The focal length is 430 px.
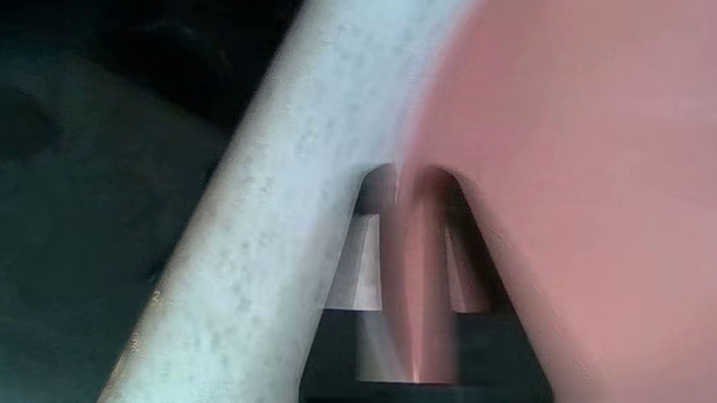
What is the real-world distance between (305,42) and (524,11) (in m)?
0.071

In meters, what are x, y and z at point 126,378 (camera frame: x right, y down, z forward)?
(-0.076, 0.058, 0.141)

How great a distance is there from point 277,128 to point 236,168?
18 millimetres

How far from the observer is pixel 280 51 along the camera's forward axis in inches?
4.98

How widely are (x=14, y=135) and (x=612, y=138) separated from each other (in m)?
0.195

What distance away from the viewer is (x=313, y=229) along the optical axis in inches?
5.51

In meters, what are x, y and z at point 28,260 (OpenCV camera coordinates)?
(-0.104, 0.019, 0.135)

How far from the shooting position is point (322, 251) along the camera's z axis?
0.468ft

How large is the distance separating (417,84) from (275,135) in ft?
0.154

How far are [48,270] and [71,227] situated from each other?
0.051ft

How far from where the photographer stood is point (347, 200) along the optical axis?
0.140 meters

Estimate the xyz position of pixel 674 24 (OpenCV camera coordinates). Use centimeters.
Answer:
(10.6, -6.0, 14.2)

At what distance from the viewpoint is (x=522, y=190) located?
0.473ft

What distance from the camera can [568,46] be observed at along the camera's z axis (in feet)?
0.463

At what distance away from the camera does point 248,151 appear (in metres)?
0.131

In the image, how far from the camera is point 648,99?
0.147m

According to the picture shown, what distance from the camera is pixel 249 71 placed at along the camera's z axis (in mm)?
128
